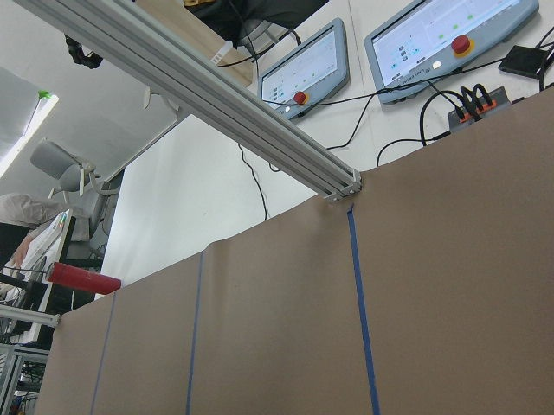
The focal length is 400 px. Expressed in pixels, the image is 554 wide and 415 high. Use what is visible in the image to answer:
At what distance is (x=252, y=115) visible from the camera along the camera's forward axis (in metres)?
0.495

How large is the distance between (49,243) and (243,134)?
2033 millimetres

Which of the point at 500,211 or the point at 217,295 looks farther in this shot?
the point at 217,295

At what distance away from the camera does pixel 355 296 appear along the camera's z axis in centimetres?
58.3

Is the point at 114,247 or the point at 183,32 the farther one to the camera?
the point at 114,247

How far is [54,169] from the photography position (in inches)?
115.90

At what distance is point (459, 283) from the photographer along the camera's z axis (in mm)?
487

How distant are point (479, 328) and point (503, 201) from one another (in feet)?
0.508

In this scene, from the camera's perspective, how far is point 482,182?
0.514 meters

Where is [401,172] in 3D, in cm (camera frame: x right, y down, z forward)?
(18.7, -5.1, 60.7)

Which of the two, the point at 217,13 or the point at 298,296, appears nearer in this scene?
the point at 298,296

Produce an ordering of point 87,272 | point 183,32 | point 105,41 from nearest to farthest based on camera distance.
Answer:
1. point 105,41
2. point 183,32
3. point 87,272

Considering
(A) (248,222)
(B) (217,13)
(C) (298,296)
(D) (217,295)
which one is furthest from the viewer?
(B) (217,13)

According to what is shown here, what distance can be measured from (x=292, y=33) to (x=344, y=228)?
755mm

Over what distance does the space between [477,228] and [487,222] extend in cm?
1.4

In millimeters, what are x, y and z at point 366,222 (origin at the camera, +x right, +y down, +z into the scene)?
(137, 25, 618)

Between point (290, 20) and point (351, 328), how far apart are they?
1104mm

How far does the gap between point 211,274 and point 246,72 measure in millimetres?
691

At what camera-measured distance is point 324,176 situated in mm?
613

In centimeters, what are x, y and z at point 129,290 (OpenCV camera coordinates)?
(-40.4, 22.9, 108.8)

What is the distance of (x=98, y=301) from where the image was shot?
120.1 centimetres

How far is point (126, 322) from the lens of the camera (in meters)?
1.033

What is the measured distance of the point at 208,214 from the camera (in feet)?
3.774
